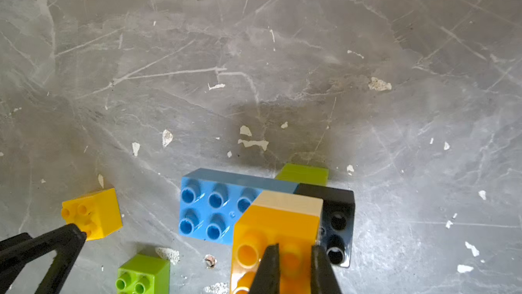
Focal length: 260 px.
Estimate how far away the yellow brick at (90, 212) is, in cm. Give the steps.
True size ≈ 2.9 cm
Edge pixels: (86, 195), (98, 238)
Apparent size = √((98 - 86)² + (238 - 195)²) = 45 px
Distance = focal length · true size / apparent size = 260 · 2.9 / 45 = 16.8 cm
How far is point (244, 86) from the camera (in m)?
0.182
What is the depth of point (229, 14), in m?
0.181
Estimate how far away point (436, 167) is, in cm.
16.7
